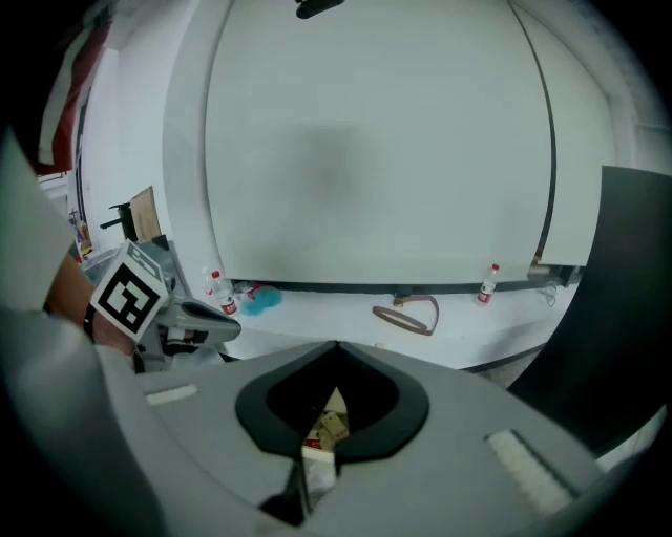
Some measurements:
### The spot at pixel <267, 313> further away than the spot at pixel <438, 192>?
yes

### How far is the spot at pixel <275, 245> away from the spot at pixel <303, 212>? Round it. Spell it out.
nineteen centimetres

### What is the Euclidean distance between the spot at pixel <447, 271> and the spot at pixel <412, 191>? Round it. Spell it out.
thirty-eight centimetres

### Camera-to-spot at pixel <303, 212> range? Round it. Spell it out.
fifty-eight centimetres

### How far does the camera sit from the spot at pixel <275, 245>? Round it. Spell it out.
sixty-four centimetres

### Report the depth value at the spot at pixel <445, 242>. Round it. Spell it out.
fifty-eight centimetres

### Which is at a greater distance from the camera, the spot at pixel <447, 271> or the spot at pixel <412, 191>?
the spot at pixel <447, 271>

